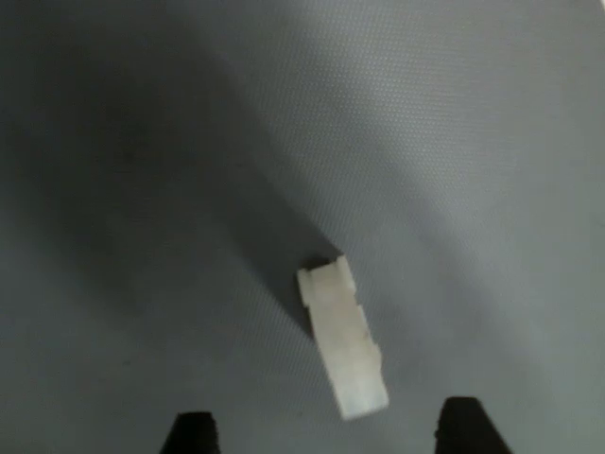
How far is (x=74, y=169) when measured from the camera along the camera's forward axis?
116 millimetres

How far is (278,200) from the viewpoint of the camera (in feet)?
0.41

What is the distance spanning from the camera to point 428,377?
0.15 metres

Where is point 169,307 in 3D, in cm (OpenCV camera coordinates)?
(-3.0, 1.8, 13.1)

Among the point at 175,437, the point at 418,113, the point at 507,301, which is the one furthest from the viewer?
the point at 507,301

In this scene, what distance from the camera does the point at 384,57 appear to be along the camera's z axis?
0.378 feet

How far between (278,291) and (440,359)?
0.05m

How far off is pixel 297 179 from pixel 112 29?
1.80 inches

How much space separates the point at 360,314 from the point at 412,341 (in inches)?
1.21

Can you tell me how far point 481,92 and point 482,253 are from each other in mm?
38

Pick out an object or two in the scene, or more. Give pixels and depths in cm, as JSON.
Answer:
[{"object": "white terminal", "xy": [342, 343], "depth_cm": 11.6}]

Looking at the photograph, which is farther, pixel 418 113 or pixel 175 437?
pixel 418 113

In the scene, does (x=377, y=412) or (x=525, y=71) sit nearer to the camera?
(x=525, y=71)

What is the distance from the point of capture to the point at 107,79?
11.0 cm

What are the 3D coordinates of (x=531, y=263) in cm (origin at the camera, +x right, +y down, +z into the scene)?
(5.5, 0.8, 13.9)

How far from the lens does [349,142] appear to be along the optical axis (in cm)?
12.1

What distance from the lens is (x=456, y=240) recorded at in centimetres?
13.4

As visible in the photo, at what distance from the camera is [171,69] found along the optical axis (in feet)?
0.36
